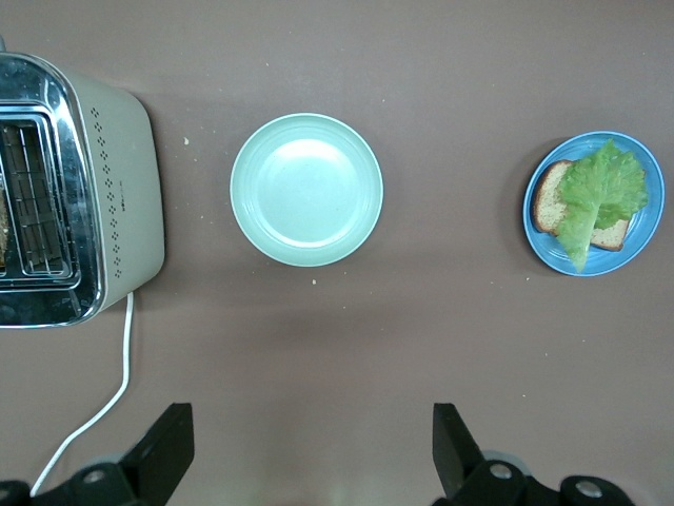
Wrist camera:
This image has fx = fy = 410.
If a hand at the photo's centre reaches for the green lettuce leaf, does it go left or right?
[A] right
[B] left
[A] right
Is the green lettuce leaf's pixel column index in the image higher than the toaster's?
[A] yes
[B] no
[A] yes
